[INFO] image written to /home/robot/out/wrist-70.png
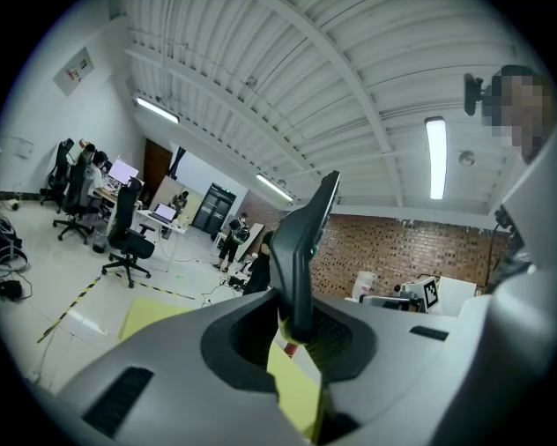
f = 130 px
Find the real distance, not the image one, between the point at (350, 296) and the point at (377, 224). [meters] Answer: 1.46
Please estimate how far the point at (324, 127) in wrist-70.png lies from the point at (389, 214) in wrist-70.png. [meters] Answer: 1.94
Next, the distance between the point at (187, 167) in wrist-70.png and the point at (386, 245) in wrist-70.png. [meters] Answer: 7.80
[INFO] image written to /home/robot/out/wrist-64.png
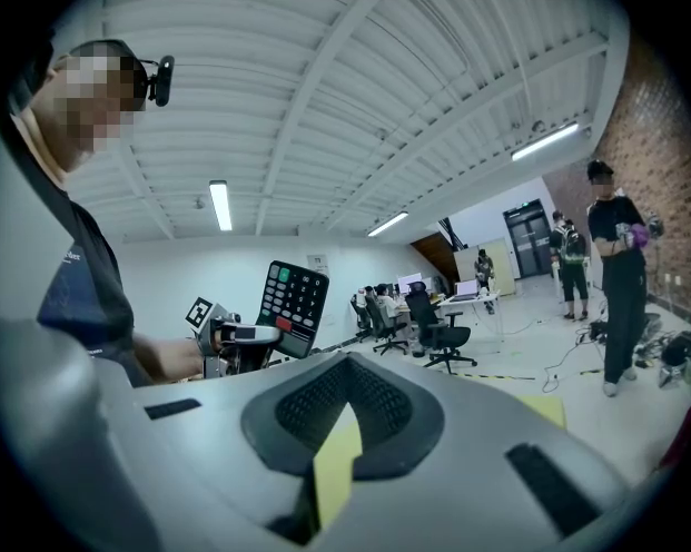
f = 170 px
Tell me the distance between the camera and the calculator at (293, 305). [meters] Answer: 0.27
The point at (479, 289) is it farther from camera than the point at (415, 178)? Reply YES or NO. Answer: NO
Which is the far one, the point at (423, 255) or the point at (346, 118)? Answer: point at (423, 255)
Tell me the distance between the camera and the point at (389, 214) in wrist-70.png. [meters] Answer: 2.07
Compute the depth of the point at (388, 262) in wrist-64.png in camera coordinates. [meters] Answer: 4.97
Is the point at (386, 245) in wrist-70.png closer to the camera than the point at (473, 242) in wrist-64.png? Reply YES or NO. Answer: YES
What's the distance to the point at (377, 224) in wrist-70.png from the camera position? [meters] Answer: 2.22
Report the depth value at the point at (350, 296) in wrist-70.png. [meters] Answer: 2.04
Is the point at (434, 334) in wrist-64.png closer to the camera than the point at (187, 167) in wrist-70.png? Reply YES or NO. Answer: YES
